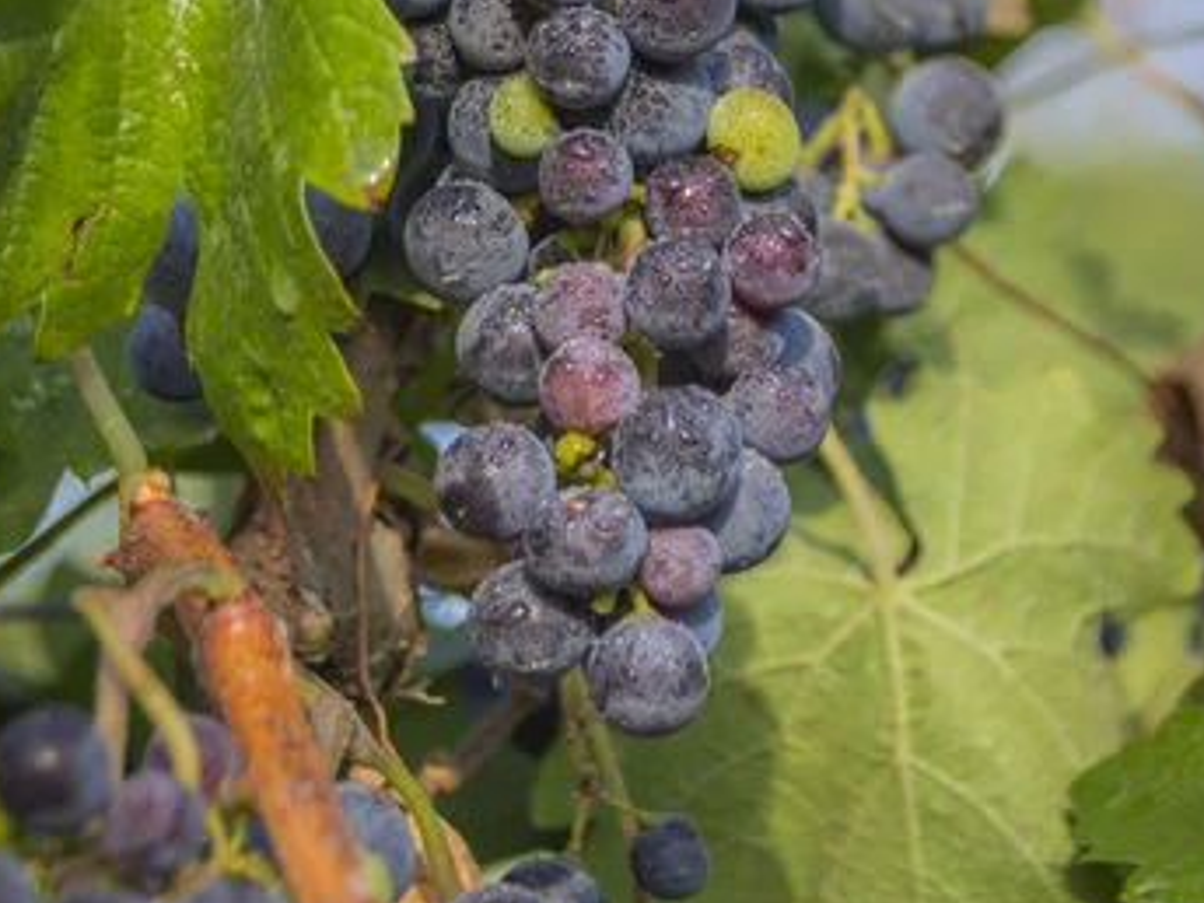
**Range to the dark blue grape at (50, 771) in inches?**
14 in

